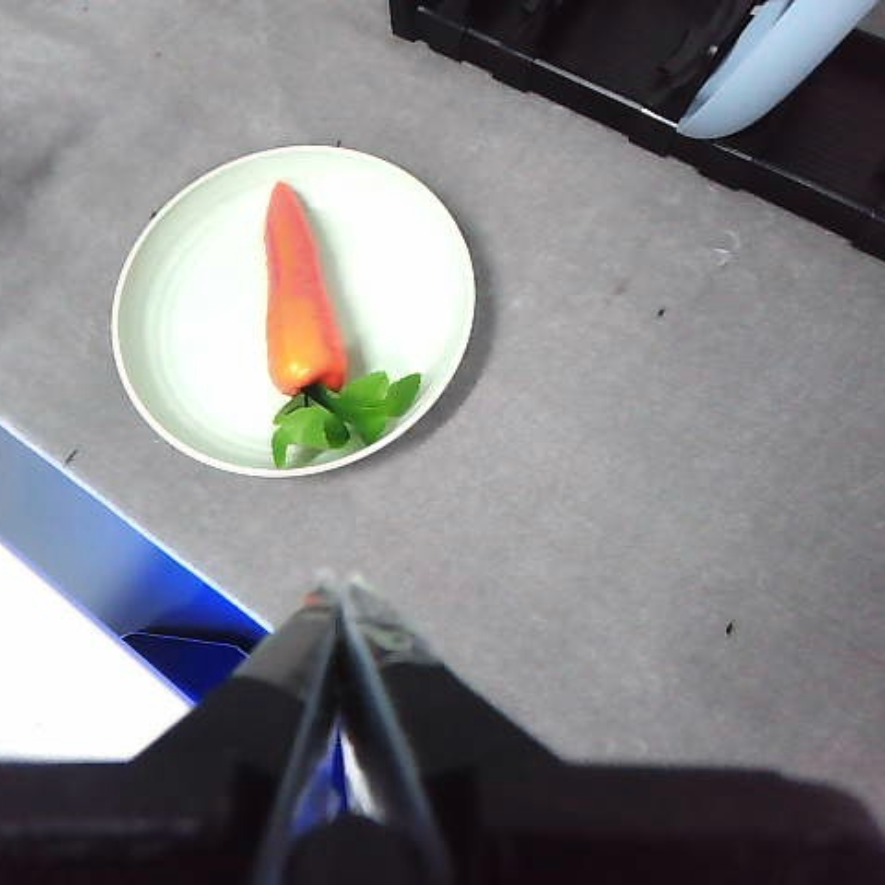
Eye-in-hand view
| the plate seen at column 192, row 286_width | 7.8 inches |
| the plate seen at column 192, row 286 depth | 19.1 inches |
